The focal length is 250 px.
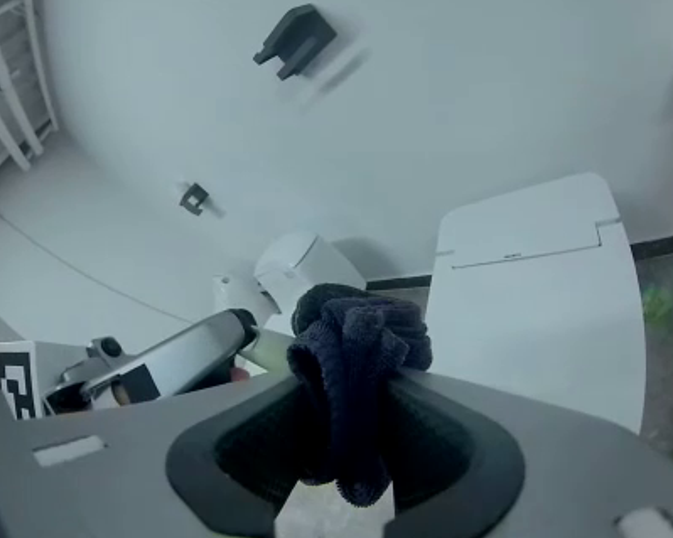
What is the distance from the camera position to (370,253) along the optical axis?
1.188 metres

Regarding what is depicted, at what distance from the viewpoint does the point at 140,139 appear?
1.136m

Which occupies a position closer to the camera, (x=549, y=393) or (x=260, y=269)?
(x=549, y=393)

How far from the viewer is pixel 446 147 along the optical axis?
1.984ft

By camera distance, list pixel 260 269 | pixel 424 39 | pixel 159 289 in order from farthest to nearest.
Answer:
1. pixel 159 289
2. pixel 260 269
3. pixel 424 39

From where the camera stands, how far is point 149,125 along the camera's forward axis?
1.011 meters

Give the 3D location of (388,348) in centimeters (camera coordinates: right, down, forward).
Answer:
(2.0, 3.1, 9.7)

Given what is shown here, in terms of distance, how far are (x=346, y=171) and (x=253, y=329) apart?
0.769 meters

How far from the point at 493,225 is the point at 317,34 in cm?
60.5

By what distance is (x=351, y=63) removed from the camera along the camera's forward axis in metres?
0.506

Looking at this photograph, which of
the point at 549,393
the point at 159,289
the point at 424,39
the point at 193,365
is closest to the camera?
the point at 193,365

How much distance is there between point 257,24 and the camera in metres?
0.479

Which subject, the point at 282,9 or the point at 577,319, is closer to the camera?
the point at 577,319

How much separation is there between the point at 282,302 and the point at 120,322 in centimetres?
176.2

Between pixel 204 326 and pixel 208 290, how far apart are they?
2.478 m

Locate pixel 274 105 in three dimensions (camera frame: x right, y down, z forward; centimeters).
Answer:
(-20.4, -51.4, 69.7)

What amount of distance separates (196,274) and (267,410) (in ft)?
8.396

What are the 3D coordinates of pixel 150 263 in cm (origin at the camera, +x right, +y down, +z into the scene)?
(-167.8, -1.1, 203.5)

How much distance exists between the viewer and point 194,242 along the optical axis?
85.73 inches

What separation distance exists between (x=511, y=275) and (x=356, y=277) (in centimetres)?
64.4

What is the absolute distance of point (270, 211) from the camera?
1.229m

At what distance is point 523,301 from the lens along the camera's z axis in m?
0.395

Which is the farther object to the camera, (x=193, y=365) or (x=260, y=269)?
(x=260, y=269)
